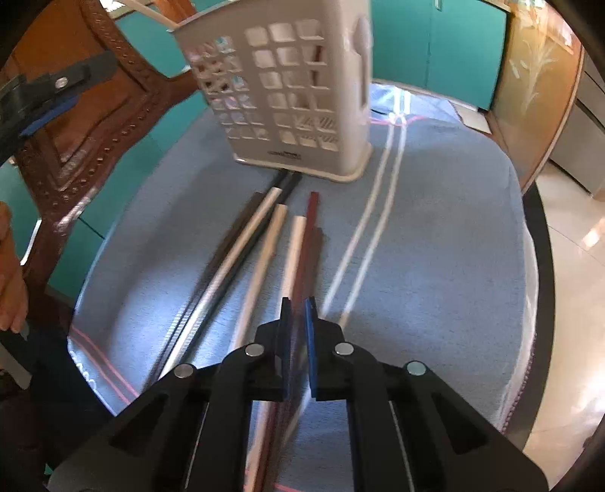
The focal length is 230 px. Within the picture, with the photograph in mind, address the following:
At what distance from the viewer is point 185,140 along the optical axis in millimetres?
261

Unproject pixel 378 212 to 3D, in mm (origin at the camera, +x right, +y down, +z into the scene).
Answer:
(62, -26, 174)

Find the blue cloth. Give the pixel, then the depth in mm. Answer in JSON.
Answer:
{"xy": [446, 235], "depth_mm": 150}

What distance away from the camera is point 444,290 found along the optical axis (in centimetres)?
13.3

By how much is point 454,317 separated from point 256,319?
0.132m

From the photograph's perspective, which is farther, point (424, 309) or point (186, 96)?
point (186, 96)

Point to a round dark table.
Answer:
(545, 287)

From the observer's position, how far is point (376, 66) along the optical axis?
1.068 meters

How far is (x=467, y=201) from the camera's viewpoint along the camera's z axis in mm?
154

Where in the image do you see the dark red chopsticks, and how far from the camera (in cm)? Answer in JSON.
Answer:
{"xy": [310, 242], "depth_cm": 16.8}

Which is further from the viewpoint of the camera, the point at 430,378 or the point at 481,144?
the point at 481,144

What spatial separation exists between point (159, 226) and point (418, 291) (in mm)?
235

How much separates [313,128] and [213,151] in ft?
0.474

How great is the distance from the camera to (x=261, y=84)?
0.138 m

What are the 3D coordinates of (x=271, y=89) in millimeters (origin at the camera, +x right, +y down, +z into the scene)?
(-20, -112, 139)

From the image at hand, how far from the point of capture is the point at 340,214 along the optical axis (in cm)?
18.0

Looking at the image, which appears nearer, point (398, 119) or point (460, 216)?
point (460, 216)

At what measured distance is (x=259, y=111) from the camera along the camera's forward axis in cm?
16.4

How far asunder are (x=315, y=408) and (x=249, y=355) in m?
0.072

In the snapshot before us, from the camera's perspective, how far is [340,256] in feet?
0.531
